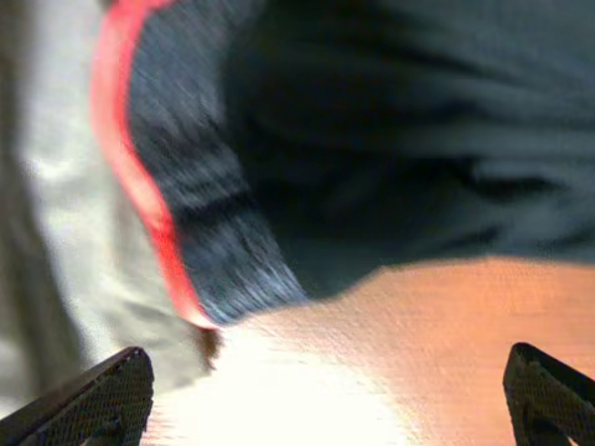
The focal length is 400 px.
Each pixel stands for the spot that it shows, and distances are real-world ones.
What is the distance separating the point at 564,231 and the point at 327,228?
0.122 meters

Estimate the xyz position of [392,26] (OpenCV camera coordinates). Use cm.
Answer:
(4.2, -8.7, 17.6)

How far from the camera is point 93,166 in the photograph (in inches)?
6.60

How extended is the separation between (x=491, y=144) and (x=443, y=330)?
9.2 centimetres

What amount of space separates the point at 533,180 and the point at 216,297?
6.22 inches

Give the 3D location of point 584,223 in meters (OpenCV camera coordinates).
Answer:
(0.145, 0.000, 0.193)

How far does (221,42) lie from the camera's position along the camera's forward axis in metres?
0.167

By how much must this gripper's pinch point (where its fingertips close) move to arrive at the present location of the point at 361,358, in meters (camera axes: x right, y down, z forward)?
(0.026, 0.031, 0.095)

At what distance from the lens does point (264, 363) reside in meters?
0.188

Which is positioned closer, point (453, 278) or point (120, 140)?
point (120, 140)

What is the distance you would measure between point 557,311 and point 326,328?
0.388ft

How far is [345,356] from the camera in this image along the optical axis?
7.47 inches

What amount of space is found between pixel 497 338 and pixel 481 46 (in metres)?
0.141

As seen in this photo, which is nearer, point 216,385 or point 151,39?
point 151,39

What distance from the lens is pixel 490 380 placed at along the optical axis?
194mm

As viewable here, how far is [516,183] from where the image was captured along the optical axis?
0.188m

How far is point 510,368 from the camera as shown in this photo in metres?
0.091

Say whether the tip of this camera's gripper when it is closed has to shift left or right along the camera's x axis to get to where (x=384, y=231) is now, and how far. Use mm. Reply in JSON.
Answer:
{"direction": "right", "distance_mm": 34}

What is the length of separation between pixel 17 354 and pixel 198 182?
89mm

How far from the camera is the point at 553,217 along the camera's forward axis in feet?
0.620

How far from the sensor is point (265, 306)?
0.173 m

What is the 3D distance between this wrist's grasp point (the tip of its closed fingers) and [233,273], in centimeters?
8.0

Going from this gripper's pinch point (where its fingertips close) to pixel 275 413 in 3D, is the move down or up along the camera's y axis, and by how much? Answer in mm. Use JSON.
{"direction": "down", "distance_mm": 55}

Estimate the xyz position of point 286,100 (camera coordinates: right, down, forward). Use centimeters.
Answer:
(-0.4, -5.3, 17.5)

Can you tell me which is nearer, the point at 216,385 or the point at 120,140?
the point at 120,140
